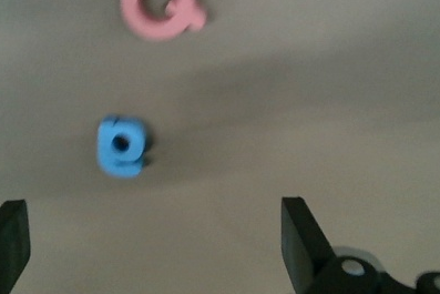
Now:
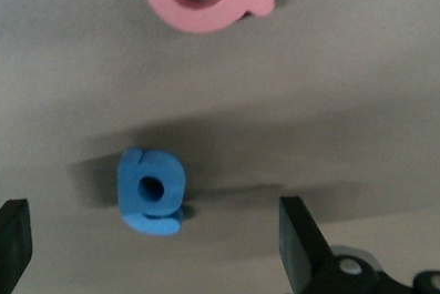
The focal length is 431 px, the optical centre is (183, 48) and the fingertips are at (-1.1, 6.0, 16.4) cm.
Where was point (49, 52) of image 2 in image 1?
[45, 46]
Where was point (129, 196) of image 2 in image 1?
[104, 150]
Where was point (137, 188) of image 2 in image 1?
[111, 144]
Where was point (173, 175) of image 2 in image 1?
[137, 134]
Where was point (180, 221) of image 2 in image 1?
[141, 165]
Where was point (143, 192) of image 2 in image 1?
[115, 146]
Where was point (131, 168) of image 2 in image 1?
[107, 130]
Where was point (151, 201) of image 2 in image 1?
[120, 152]
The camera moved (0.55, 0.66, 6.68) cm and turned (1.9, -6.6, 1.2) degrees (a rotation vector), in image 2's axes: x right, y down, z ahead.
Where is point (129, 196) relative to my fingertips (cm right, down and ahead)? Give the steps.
Same point in image 1: (104, 150)
Lens distortion: small
Without the rotation = (104, 150) rotated by (-1.9, 6.6, -1.2) degrees = (156, 165)
Parallax in y = 165 − 196 = -31 px
Pixels from centre = 165 − 48 = 117 px
Depth = (focal length × move down − pixels from centre × move ahead) ÷ parallax = (431 × 0.66 − 117 × 6.68) ÷ (-31) = (284.46 − 781.56) ÷ (-31) = -497.1 ÷ (-31) = 16.0 cm
Right of the camera = (x − centre x) × depth ÷ focal length = (129 − 183) × 16.0 ÷ 431 = -2.0 cm
Down from the camera = (y − centre y) × depth ÷ focal length = (196 − 48) × 16.0 ÷ 431 = 5.5 cm
From the fingertips = (right, down, depth) − fingertips = (-2.0, 5.5, 16.0) − (-1.1, 6.0, 16.4) = (-0.9, -0.5, -0.4) cm
Would the fingertips close on that exact spot? yes
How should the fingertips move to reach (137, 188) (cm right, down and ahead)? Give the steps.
Same point in image 1: (111, 144)
Lens distortion: small
Without the rotation = (111, 144) rotated by (-1.9, 6.6, -1.2) degrees = (163, 159)
Parallax in y = 159 − 188 = -29 px
Pixels from centre = 159 − 48 = 111 px
Depth = (focal length × move down − pixels from centre × move ahead) ÷ parallax = (431 × 0.66 − 111 × 6.68) ÷ (-29) = (284.46 − 741.48) ÷ (-29) = -457.02 ÷ (-29) = 15.8 cm
Right of the camera = (x − centre x) × depth ÷ focal length = (137 − 183) × 15.8 ÷ 431 = -1.7 cm
Down from the camera = (y − centre y) × depth ÷ focal length = (188 − 48) × 15.8 ÷ 431 = 5.1 cm
From the fingertips = (right, down, depth) − fingertips = (-1.7, 5.1, 15.8) − (-1.1, 6.0, 16.4) = (-0.6, -0.9, -0.6) cm
Would the fingertips close on that exact spot? yes
